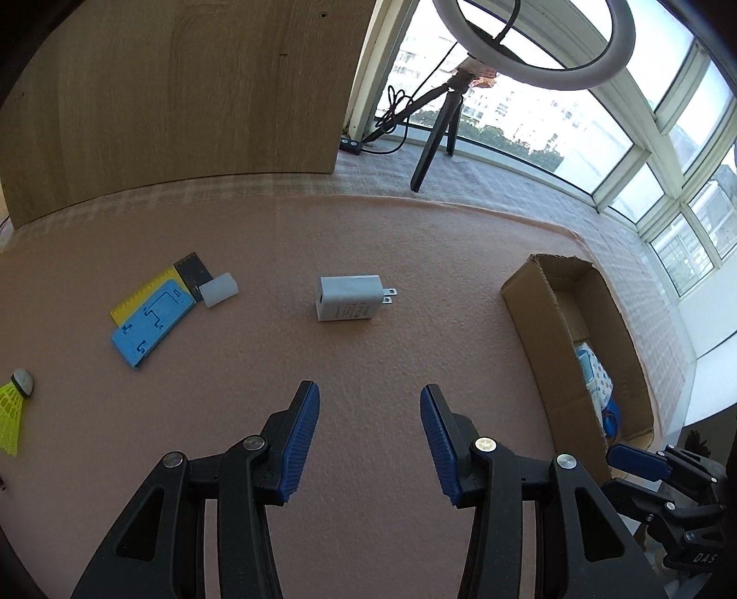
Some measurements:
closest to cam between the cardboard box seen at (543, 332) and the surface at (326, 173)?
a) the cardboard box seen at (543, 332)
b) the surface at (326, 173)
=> a
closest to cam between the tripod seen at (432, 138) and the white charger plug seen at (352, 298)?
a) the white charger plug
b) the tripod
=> a
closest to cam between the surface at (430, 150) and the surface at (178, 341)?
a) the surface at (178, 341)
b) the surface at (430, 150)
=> a
